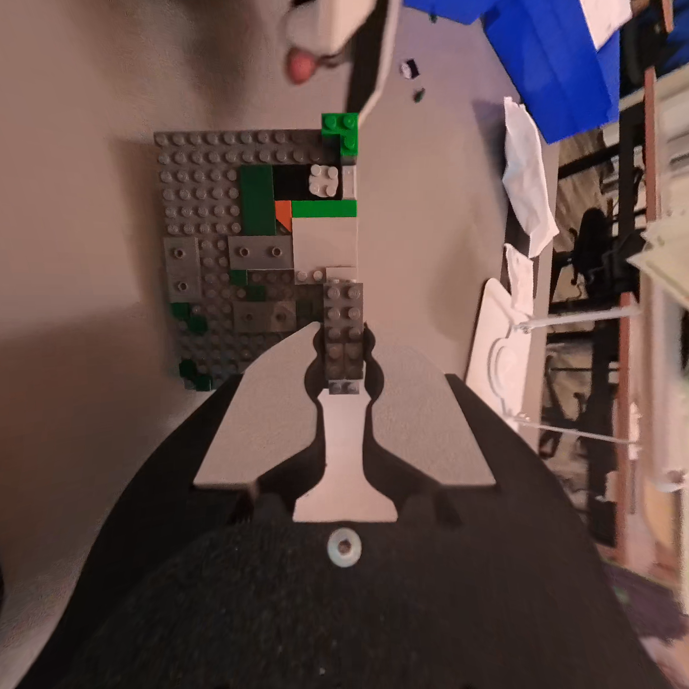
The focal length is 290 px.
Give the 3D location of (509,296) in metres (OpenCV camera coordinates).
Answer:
(0.252, -0.073, 0.442)

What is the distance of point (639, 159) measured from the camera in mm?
1676

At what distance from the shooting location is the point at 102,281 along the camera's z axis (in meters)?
0.150

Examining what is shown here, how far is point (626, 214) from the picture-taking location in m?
1.448

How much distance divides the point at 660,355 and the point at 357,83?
0.352 meters

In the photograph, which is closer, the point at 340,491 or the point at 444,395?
the point at 444,395

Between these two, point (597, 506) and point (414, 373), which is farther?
point (597, 506)

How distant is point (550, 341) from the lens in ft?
5.900

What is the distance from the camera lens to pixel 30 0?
0.451 feet

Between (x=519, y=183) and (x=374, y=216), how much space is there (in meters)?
0.296

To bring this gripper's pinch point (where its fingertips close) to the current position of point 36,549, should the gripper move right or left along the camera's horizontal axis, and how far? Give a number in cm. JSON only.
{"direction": "left", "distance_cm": 14.2}

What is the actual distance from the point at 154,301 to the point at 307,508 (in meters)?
0.179

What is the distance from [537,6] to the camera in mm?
386

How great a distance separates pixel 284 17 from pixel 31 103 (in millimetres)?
192

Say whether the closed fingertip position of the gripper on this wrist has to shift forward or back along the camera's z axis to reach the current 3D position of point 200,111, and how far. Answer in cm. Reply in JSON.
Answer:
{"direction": "forward", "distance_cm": 3.9}

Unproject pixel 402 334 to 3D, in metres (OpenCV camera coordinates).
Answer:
(0.059, -0.010, 0.294)

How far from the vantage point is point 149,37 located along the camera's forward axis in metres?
0.167

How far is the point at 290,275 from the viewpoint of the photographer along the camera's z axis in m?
0.148

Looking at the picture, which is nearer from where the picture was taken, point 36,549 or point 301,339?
point 301,339

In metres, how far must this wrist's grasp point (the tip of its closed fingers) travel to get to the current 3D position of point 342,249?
0.038

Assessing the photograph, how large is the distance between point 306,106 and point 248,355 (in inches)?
8.39

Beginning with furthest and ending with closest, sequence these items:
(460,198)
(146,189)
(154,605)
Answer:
1. (460,198)
2. (146,189)
3. (154,605)

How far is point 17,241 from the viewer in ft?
0.434

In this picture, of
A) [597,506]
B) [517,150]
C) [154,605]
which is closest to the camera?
[154,605]

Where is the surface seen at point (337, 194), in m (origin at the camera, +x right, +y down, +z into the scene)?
(-0.004, -0.074, 0.143)

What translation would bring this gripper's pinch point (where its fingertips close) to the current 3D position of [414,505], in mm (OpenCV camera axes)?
(14, 41, -86)

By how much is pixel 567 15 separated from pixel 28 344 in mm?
673
